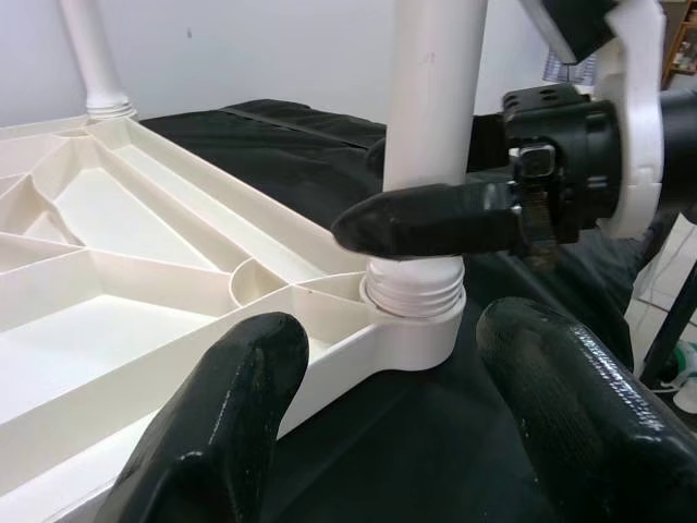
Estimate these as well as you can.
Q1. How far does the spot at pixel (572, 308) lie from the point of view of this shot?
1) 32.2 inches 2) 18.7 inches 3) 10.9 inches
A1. 3

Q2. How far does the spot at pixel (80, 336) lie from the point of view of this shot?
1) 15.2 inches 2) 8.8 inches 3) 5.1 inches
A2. 2

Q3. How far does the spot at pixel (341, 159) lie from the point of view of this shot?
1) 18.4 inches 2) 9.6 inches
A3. 1

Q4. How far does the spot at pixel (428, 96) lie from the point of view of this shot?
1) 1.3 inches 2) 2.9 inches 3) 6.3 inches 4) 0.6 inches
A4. 3

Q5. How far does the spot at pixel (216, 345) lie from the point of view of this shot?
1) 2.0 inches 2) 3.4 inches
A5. 2

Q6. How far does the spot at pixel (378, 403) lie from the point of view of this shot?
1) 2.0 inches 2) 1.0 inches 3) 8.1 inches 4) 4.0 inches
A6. 3

